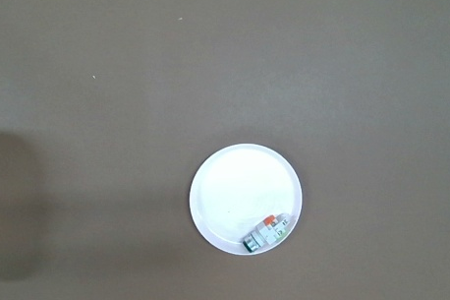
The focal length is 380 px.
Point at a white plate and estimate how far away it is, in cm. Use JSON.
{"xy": [246, 182], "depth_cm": 63.0}
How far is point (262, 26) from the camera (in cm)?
60.4
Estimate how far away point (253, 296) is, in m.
0.66
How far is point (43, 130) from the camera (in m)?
0.63
